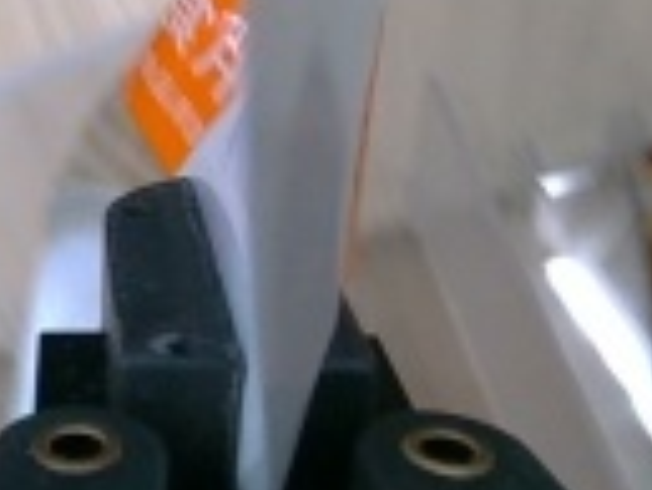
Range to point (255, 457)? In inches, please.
3.1 in
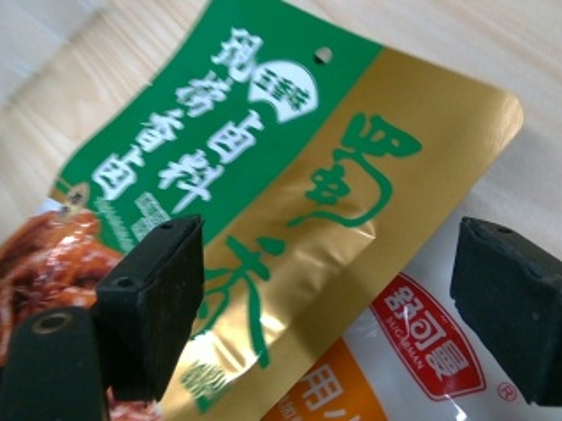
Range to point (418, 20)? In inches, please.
6.6 in
